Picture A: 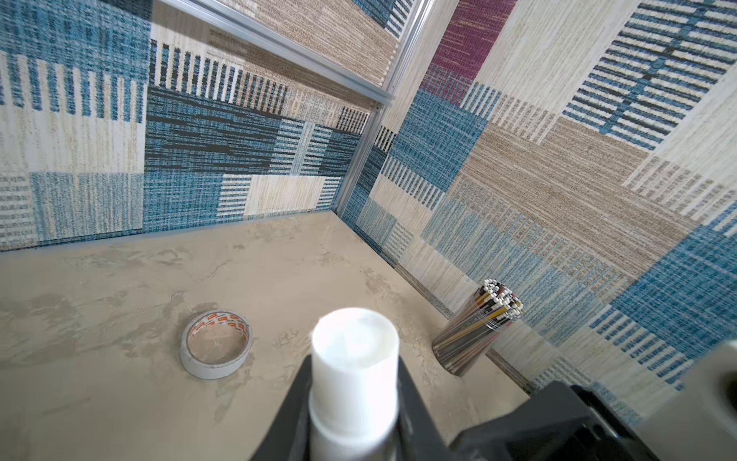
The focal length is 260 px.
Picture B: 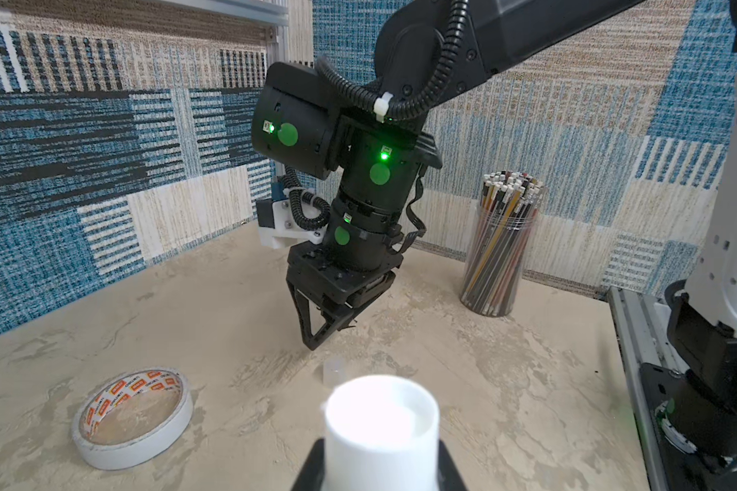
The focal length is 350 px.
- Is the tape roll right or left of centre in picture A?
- Left.
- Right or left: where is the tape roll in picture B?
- Left.
